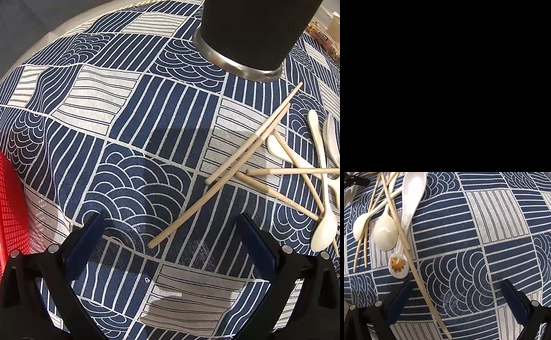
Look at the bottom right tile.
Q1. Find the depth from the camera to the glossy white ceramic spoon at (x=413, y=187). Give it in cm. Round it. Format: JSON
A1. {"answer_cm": 12}

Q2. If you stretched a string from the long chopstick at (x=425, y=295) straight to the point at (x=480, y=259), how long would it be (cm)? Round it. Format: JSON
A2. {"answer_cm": 7}

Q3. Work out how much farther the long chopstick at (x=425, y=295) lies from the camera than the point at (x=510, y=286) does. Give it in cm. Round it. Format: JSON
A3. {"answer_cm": 3}

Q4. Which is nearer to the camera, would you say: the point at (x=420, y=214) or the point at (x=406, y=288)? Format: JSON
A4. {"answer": "point at (x=406, y=288)"}

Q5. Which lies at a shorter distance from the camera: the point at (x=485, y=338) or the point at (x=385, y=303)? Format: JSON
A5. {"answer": "point at (x=385, y=303)"}

